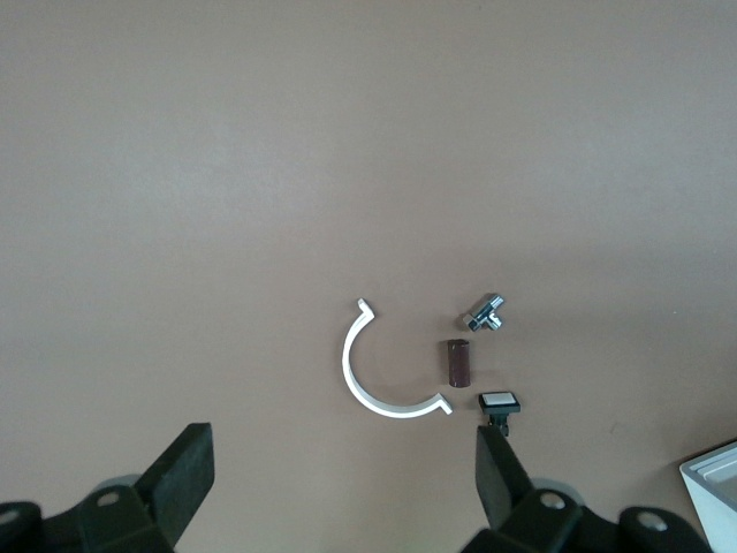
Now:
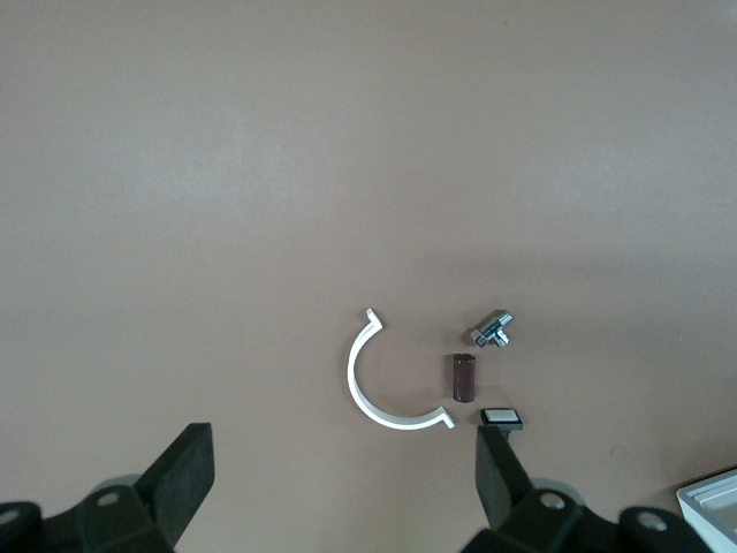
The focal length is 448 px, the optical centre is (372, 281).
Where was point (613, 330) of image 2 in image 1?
[605, 307]
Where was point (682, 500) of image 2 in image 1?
[685, 474]
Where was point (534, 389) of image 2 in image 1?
[531, 371]
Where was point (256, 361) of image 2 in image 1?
[251, 357]
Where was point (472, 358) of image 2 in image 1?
[466, 343]
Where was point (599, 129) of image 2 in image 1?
[579, 107]
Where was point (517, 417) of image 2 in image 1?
[515, 400]
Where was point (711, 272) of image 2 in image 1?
[700, 244]
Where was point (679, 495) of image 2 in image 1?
[683, 470]
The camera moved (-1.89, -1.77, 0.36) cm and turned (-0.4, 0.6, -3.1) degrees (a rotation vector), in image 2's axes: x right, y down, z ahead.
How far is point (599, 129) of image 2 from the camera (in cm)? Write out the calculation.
Same point in image 1: (579, 107)
Lens distortion: small
Without the rotation = (579, 107) rotated by (0.4, -0.6, 3.1) degrees = (583, 116)
Shift in x = 583 - 599 = -16 px
Pixels from centre = 583 - 372 = 211 px
Depth = (focal length · move right - pixels from centre · move ahead) / shift = (448 · (-1.89) - 211 · 0.36) / (-16) = (-846.72 - 75.96) / (-16) = -922.68 / (-16) = 57.7 cm
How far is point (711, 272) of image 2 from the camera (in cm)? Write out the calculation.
Same point in image 1: (700, 244)
Lens distortion: small
Without the rotation = (700, 244) rotated by (0.4, -0.6, 3.1) degrees = (695, 259)
Shift in x = 695 - 711 = -16 px
Pixels from centre = 695 - 372 = 323 px
Depth = (focal length · move right - pixels from centre · move ahead) / shift = (448 · (-1.89) - 323 · 0.36) / (-16) = (-846.72 - 116.28) / (-16) = -963 / (-16) = 60.2 cm
